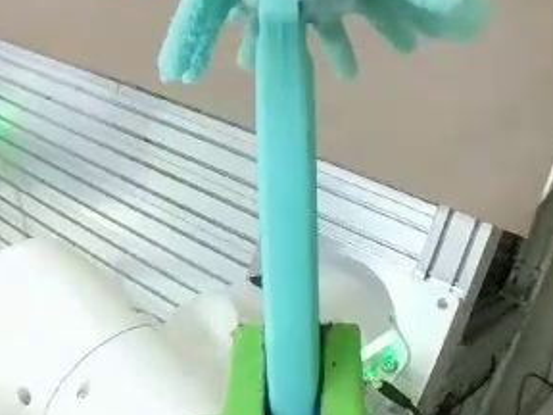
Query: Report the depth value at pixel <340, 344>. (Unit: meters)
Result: 0.131
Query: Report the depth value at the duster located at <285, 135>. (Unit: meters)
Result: 0.115
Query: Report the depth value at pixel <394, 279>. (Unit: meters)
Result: 0.700
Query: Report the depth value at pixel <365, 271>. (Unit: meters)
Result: 0.710
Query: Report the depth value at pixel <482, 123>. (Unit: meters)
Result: 0.522
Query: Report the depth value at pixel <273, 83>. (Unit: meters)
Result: 0.114
